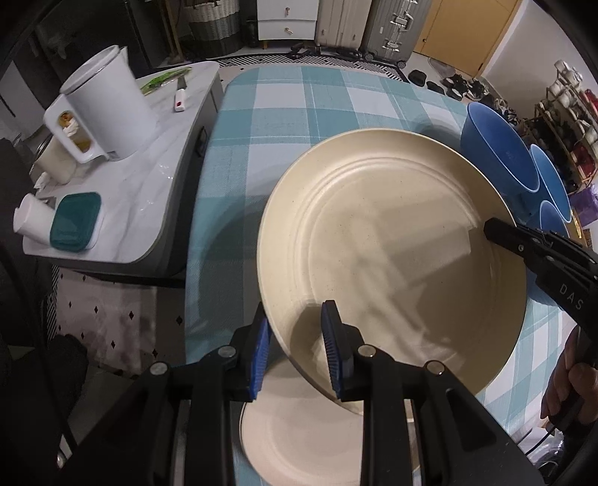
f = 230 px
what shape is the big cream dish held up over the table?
round, like a disc

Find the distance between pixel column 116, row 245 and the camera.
approx. 29.9 centimetres

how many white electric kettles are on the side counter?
There is one white kettle.

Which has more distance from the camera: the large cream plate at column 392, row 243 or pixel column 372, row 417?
the large cream plate at column 392, row 243

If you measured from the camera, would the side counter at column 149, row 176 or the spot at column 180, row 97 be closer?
the side counter

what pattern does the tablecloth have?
It has a blue-green and white checked pattern.

